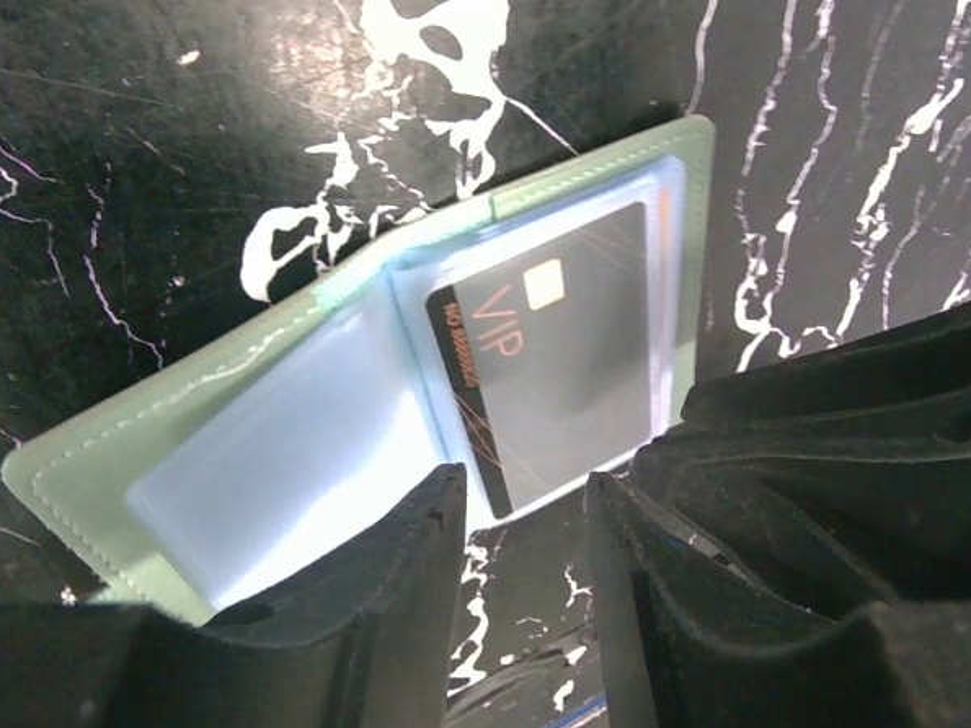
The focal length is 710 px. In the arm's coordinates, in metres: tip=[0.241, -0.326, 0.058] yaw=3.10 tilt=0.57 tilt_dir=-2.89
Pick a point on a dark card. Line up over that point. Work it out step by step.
Dark card: pixel (563, 376)
Going straight down, the gripper lands at: (459, 406)
Gap right in the picture ≈ 0.028 m
Gap up in the picture ≈ -0.002 m
Picture right, in the arm's axes = (cos(yaw), sin(yaw)) = (cos(3.10), sin(3.10)) = (-0.999, 0.042)
Picture up, in the arm's axes = (-sin(yaw), cos(yaw)) = (-0.042, -0.999)
Move = gap right × picture right + gap up × picture up = 0.028 × (-0.999, 0.042) + (-0.002) × (-0.042, -0.999) = (-0.028, 0.003) m
Target = tip + move = (0.241, -0.326) + (-0.028, 0.003) = (0.213, -0.323) m
Distance to move = √((-0.028)² + 0.003²) = 0.028 m
Lined up to begin with (within 0.02 m)? 0.028 ≥ 0.02, so no
